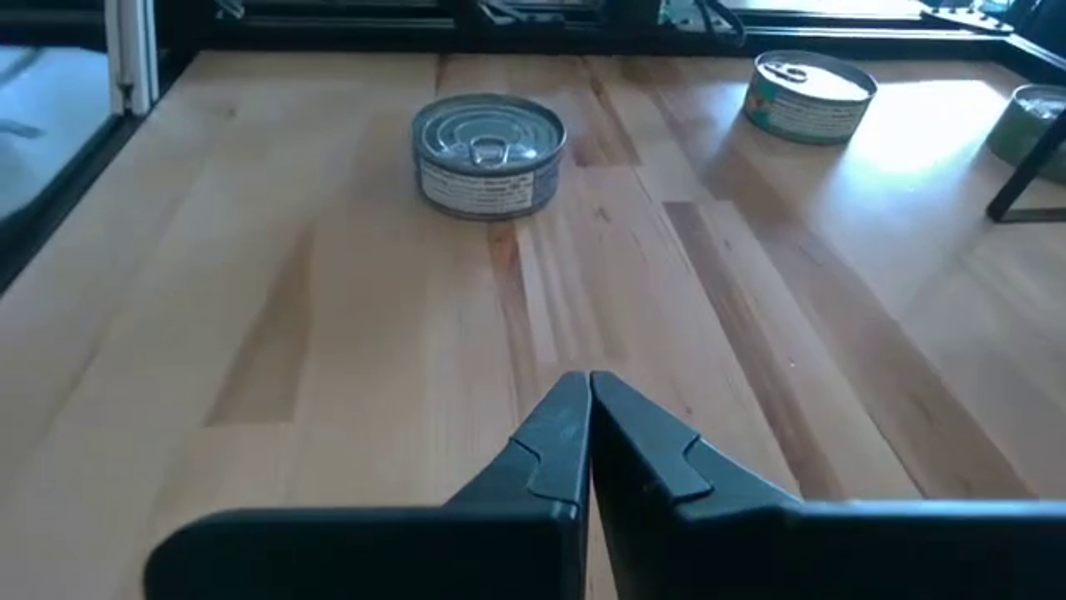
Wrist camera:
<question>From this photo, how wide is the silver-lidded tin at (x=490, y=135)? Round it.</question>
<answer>Approx. 8 cm</answer>
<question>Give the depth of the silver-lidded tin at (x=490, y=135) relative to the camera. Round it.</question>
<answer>Approx. 30 cm</answer>
